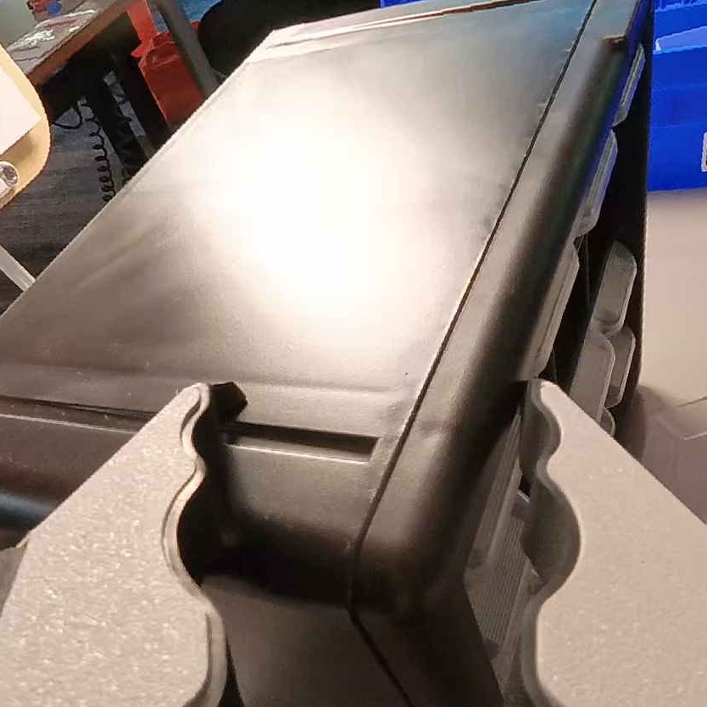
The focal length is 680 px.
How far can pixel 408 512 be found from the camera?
11.7 cm

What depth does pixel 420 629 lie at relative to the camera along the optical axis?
11.5 cm

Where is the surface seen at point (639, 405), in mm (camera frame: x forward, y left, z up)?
(387, -166, -33)

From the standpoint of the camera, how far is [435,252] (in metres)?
0.172

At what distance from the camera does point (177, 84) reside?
3.195m

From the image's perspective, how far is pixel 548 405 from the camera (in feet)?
0.402

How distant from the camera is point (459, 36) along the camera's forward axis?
265 millimetres

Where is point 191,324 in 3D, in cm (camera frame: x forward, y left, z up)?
(17.9, 4.1, 0.5)

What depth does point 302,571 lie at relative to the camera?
0.387ft

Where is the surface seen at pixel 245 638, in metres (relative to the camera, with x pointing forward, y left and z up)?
(0.149, 0.025, -0.067)

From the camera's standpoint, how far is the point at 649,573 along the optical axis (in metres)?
0.082

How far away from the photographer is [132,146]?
259.1 centimetres
